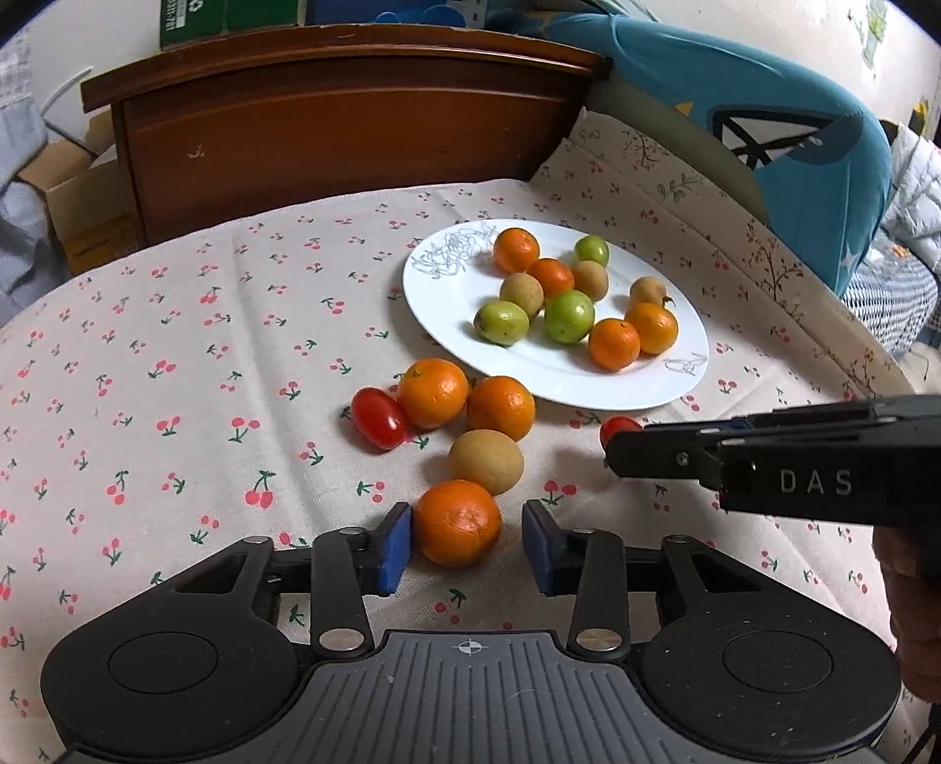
Operator: If a grasp were aimed at the exact centre of this view, on which side of the gripper would the blue cushion at (797,154) be, right or left?
Robot: right
Operator: If you kept only the pixel columns with index below width / 2, would the part of the blue cushion at (797,154) still be visible?
Robot: no
